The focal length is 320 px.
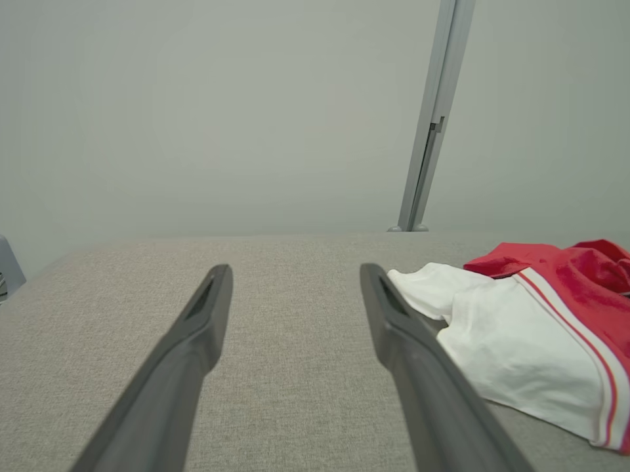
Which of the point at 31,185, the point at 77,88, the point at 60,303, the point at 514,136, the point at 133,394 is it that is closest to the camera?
the point at 133,394

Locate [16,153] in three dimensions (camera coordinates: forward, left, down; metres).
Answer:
(0.633, 0.623, -0.173)

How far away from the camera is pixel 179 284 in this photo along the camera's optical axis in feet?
1.176

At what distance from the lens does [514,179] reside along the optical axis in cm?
82.0

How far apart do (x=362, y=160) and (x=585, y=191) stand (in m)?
0.619

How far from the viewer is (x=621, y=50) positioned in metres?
0.697

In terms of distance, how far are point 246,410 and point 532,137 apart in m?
0.864

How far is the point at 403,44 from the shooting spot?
0.649 meters

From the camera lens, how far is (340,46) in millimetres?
636

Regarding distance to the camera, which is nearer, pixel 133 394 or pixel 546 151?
pixel 133 394

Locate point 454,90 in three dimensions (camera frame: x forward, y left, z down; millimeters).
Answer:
(707, -299, -313)

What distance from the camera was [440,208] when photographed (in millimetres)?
838

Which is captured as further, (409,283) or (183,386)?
(409,283)

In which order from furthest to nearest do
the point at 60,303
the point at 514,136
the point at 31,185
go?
the point at 514,136, the point at 31,185, the point at 60,303

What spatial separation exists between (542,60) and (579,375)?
0.735 meters

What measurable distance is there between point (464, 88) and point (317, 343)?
2.210ft

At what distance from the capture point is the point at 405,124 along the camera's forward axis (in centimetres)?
72.2

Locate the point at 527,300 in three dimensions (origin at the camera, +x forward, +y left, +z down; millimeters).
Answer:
(267, -176, 54)

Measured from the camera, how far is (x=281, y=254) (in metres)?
0.425

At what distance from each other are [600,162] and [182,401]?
1.089 metres

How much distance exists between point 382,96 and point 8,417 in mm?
737

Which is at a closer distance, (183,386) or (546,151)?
(183,386)

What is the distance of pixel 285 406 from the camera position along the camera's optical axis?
229 mm
